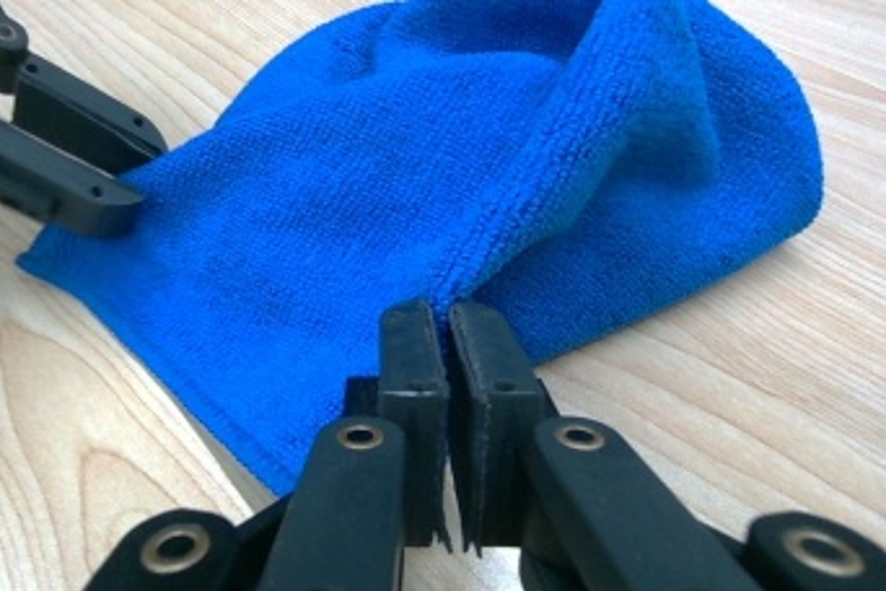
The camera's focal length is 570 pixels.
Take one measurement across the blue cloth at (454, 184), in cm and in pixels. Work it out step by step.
True size ~ 17.3 cm
Edge pixels: (128, 344), (754, 39)
Apparent size = sqrt((754 - 128)**2 + (344 - 39)**2) = 696 px
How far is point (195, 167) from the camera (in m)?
0.154
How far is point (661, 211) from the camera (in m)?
0.140
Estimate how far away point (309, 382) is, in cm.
12.5
